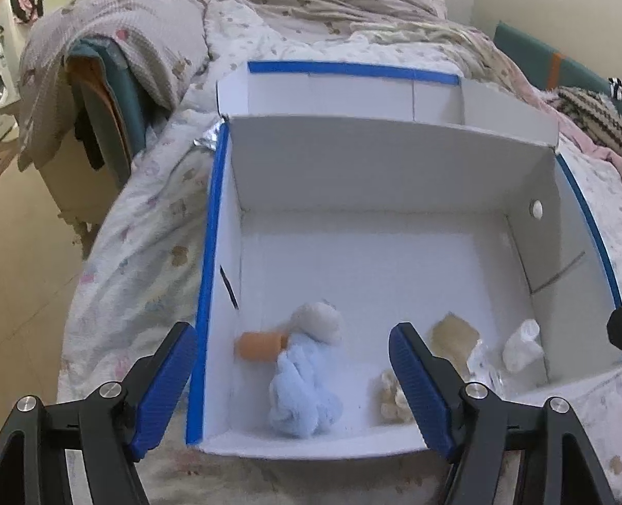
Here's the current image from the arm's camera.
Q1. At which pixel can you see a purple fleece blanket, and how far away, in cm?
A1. I can't see the purple fleece blanket here.

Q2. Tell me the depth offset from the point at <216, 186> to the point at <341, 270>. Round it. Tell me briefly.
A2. Estimated 11 centimeters.

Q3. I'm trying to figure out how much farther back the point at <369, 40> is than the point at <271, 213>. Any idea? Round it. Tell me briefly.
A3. By about 57 centimeters.

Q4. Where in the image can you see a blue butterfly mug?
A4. I don't see the blue butterfly mug anywhere in the frame.

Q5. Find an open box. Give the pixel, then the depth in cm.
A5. <400, 251>, 31 centimeters

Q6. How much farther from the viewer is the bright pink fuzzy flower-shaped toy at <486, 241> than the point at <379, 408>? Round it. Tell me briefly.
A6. I can't find the bright pink fuzzy flower-shaped toy in this picture.

